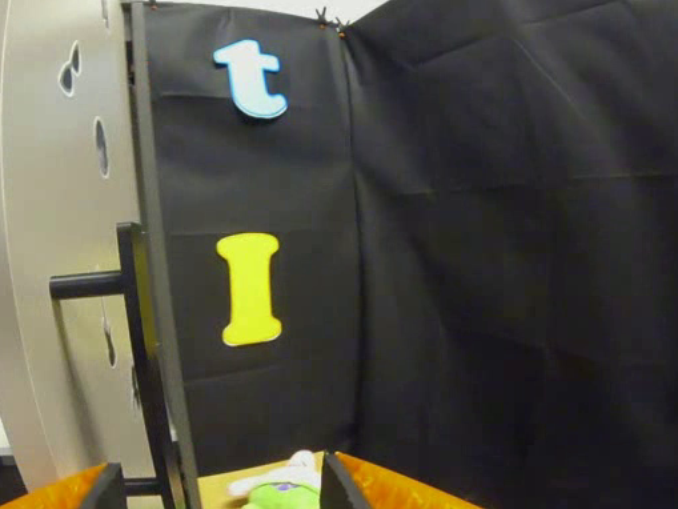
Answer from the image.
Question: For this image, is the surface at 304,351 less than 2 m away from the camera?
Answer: yes

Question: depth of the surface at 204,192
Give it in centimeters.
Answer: ~101.6 cm

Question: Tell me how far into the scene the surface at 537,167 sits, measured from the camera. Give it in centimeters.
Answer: ~77.8 cm

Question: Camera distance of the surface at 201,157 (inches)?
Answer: ~39.8 in

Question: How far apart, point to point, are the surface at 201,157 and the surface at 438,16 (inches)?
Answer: ~28.8 in

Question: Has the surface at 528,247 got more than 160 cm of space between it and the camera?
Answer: no

